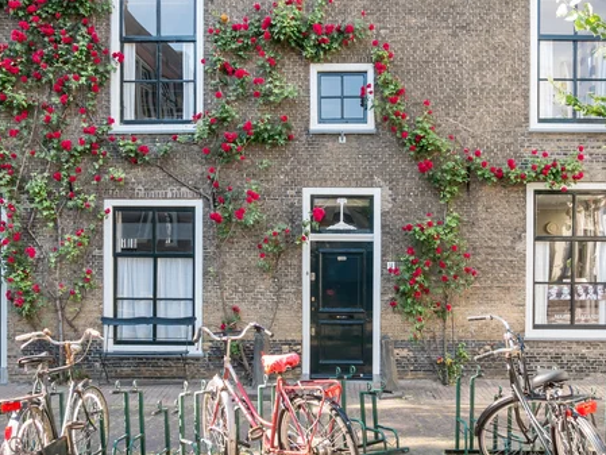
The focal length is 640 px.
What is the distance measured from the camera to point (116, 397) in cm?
860

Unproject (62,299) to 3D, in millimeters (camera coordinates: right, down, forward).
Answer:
(-3617, 1076, 9601)

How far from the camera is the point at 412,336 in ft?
31.4

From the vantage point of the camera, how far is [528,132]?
965 cm

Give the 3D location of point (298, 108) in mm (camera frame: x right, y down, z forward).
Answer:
(-62, -1802, 9677)

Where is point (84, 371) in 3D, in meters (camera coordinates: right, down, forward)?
(-3.26, 2.15, 9.53)

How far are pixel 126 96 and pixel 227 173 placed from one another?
200 cm

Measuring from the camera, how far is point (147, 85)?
9861mm

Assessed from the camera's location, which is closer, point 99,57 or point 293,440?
point 293,440

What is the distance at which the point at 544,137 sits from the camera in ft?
31.6

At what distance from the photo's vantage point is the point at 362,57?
968 centimetres

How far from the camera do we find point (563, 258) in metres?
9.78

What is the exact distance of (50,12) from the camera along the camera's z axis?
30.9 feet

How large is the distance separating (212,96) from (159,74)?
93cm

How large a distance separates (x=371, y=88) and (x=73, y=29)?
15.1 feet

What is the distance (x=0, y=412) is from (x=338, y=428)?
8.28ft

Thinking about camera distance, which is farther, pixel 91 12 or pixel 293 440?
pixel 91 12

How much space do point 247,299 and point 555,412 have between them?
5.58 meters

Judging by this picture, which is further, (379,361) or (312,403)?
(379,361)

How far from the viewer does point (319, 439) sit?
4.81 metres

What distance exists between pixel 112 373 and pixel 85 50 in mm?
4841
